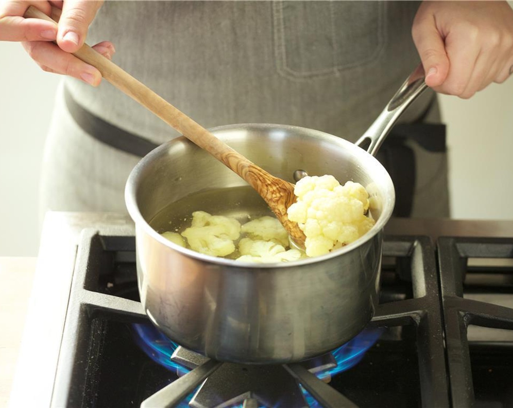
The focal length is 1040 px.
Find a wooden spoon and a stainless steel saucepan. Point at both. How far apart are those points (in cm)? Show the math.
Wooden spoon: pixel (195, 133), depth ≈ 77.2 cm
Stainless steel saucepan: pixel (250, 289), depth ≈ 66.0 cm
Gap across the image ≈ 11.5 cm
Depth gap = 77.2 − 66.0 = 11.2 cm
Total distance = √(gap across the image² + depth gap²) = √(11.5² + 11.2²) = 16.1 cm
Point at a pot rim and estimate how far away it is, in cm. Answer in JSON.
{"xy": [252, 265], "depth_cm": 64.8}
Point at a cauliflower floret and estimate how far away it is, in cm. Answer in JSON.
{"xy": [330, 213], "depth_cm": 73.1}
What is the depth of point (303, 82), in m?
1.054
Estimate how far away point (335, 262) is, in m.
0.663
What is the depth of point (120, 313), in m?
0.756
